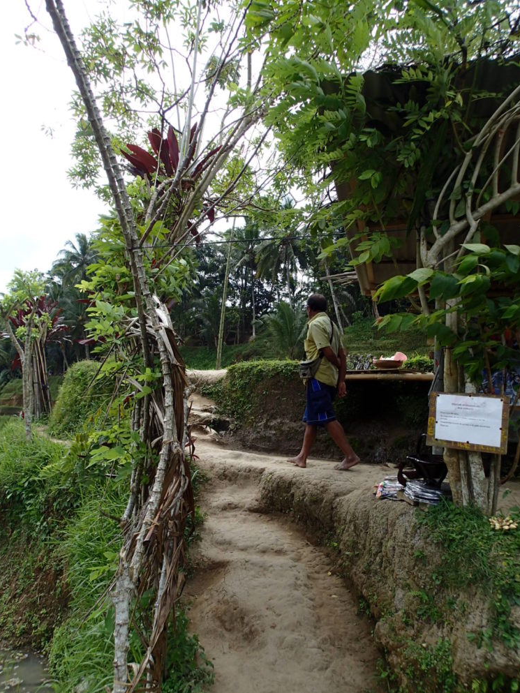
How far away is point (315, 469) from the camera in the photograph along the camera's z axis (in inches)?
169

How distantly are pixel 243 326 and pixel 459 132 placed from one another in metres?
31.3

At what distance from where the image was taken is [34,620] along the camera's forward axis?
3.97m

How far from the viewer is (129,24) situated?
3.57 metres

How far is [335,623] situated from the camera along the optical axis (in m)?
2.82

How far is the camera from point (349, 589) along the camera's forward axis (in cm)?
308

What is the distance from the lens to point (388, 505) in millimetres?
2903

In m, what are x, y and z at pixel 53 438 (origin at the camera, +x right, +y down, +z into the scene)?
(-3.57, 1.59, 7.52)

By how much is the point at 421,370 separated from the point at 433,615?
346cm

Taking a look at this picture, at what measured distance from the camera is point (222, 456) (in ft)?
16.7

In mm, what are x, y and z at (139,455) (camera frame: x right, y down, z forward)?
(-668, 602, 2407)

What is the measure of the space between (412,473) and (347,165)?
6.76ft

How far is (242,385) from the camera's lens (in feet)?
22.8

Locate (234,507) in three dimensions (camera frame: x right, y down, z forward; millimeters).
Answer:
(-239, 1533, 4138)

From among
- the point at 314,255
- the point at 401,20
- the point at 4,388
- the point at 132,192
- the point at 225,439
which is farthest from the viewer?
the point at 4,388

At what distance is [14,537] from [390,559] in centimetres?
426

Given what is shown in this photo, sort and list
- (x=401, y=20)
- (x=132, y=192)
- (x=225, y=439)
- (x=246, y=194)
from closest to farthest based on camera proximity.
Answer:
(x=401, y=20) < (x=132, y=192) < (x=246, y=194) < (x=225, y=439)

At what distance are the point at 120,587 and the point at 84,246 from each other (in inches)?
1365

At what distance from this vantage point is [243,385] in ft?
22.8

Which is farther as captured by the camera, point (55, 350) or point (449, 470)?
point (55, 350)

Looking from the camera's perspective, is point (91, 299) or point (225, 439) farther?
point (225, 439)

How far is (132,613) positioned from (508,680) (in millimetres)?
1645

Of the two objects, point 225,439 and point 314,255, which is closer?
point 225,439
